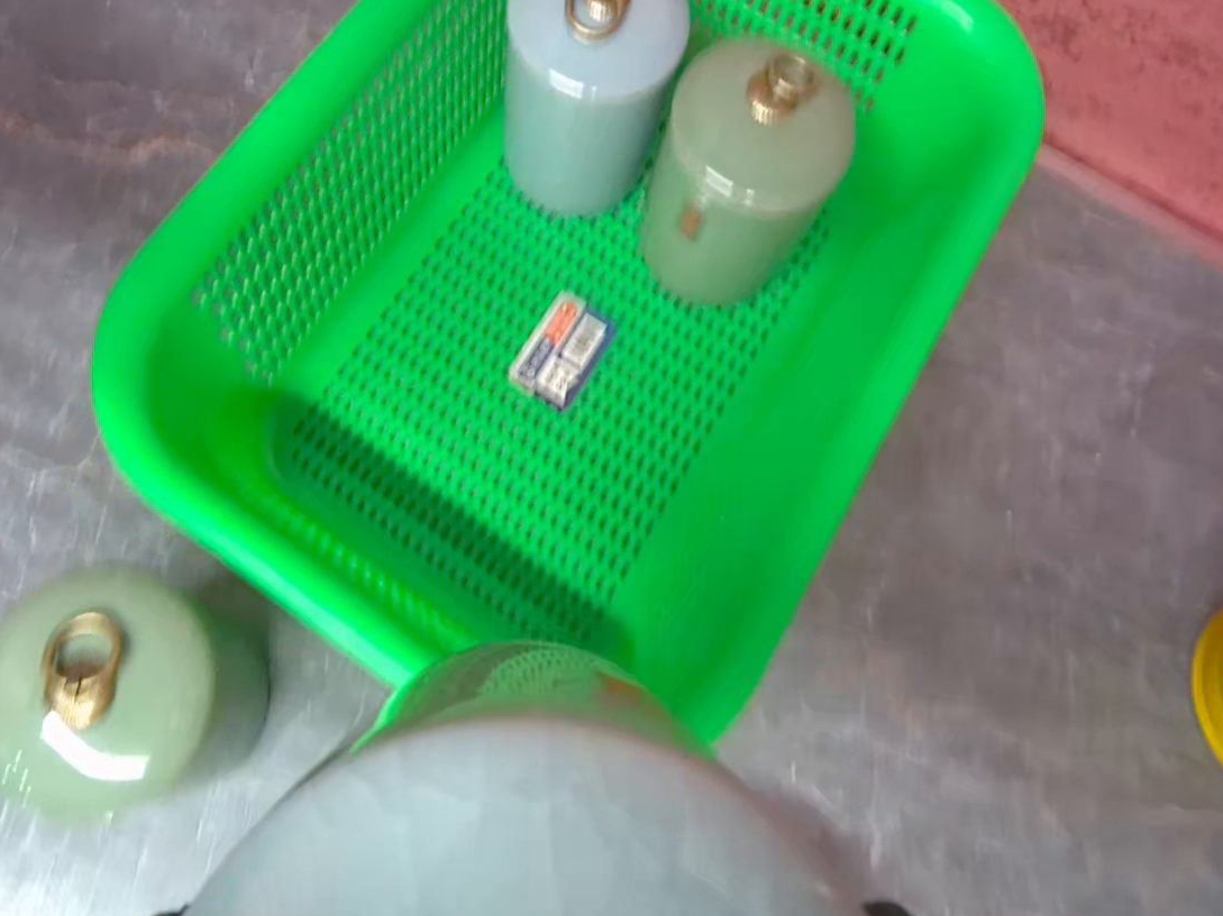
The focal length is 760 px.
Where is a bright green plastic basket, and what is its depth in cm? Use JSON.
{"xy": [329, 304], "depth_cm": 36.7}
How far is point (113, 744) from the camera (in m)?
0.246
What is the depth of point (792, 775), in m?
0.348
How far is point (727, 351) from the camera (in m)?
0.392
